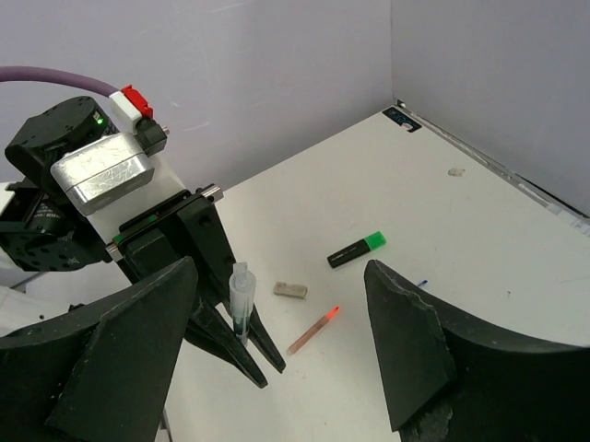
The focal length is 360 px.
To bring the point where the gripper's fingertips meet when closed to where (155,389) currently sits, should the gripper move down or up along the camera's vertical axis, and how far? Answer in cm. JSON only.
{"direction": "down", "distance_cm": 3.2}

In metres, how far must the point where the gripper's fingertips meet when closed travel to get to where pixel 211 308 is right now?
0.10

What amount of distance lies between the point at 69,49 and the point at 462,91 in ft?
2.30

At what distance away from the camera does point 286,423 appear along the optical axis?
0.49 m

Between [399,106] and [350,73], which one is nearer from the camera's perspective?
[350,73]

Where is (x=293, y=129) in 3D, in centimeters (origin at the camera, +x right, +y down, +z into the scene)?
(-0.4, -22.8, 84.8)

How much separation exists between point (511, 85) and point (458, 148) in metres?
0.17

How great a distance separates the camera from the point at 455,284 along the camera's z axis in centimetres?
56.2

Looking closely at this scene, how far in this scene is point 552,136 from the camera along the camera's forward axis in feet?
1.93

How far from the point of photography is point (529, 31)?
53.6 cm

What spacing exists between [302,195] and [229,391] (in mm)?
398

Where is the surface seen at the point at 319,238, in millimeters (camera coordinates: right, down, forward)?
(45, 24, 676)

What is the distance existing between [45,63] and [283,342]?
0.57 m

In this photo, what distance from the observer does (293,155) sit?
900 mm

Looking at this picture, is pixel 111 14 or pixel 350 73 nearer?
pixel 111 14

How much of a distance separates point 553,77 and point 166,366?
2.168ft

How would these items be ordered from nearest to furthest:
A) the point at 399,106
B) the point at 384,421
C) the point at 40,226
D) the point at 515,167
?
1. the point at 40,226
2. the point at 384,421
3. the point at 515,167
4. the point at 399,106

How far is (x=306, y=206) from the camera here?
0.73 meters

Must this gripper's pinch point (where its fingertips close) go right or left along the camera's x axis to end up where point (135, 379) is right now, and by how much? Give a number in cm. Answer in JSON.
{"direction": "left", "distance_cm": 3.5}

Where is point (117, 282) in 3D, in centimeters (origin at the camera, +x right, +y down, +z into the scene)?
(-35.3, 11.1, 71.3)

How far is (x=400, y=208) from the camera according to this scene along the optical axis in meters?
0.68

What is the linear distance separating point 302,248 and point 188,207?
45.6 centimetres

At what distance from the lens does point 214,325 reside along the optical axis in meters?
0.23

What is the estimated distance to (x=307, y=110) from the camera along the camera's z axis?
83.1 cm

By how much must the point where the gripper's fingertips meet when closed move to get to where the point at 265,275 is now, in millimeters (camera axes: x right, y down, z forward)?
(-46, 72, 500)

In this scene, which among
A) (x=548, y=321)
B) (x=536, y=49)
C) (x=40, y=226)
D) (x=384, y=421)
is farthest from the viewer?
(x=536, y=49)

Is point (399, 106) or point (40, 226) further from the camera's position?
point (399, 106)
